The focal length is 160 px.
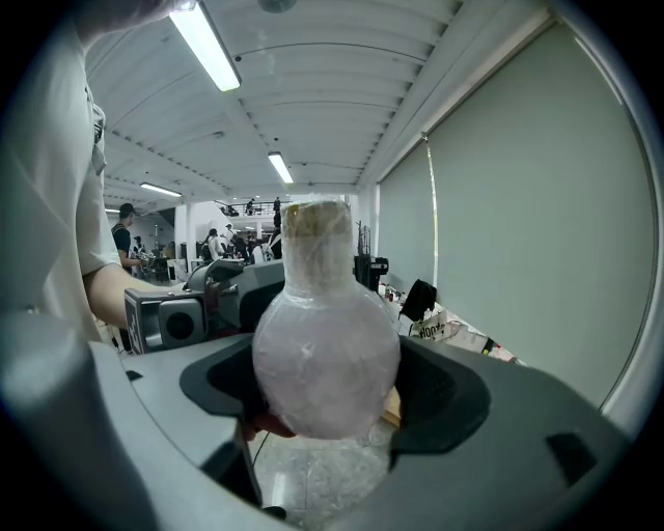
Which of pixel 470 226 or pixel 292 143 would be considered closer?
pixel 470 226

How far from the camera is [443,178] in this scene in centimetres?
134.3

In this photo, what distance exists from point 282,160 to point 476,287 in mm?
3053

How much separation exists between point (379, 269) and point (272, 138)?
8.682ft

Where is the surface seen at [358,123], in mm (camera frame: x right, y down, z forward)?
(395, -2001, 1827)

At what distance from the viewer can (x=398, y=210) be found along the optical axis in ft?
8.091

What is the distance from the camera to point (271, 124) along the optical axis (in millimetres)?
1783

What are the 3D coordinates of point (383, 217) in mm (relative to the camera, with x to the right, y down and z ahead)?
(1097, -946, 3152)

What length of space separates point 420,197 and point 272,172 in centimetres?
340.1

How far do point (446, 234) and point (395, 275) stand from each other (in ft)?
4.456

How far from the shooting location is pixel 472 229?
3.468ft

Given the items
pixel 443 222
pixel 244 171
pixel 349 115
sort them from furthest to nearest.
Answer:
pixel 244 171
pixel 349 115
pixel 443 222

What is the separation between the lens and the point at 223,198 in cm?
442.1

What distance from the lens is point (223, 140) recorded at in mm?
1939

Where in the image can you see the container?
(327,358)

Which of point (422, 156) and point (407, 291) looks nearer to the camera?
point (422, 156)

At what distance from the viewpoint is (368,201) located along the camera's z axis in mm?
3631

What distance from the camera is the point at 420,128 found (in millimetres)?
1364
